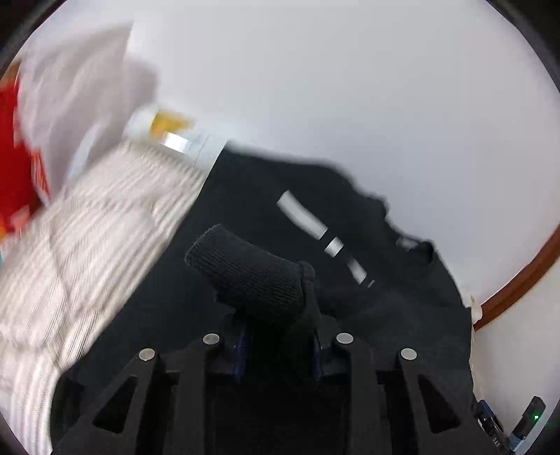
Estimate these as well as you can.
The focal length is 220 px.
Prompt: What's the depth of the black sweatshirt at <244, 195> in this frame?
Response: Roughly 19.9 centimetres from the viewpoint.

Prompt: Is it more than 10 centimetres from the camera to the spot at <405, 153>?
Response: yes

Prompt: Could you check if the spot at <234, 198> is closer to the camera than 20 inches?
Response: yes

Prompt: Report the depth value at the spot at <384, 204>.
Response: Around 28.2 centimetres.

